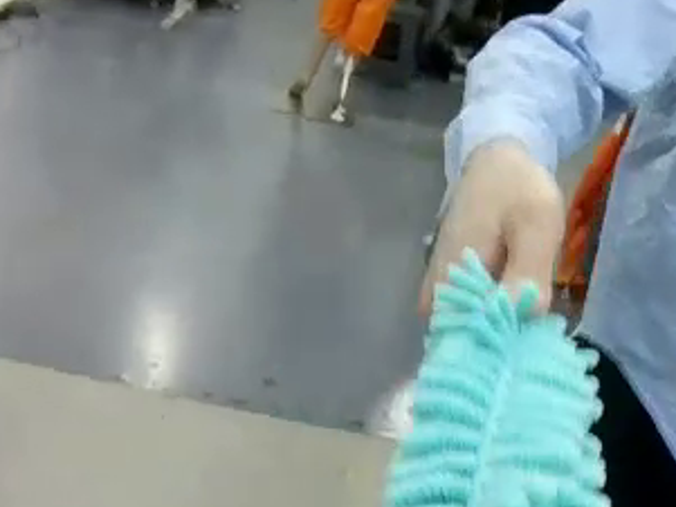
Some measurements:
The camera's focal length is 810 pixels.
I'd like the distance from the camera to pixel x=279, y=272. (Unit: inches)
95.8
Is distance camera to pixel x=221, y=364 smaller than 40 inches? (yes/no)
no
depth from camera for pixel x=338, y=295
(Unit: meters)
2.404
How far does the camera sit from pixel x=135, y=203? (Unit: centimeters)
260.7
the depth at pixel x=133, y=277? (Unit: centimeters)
228.0
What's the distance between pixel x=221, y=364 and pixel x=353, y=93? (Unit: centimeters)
208.1
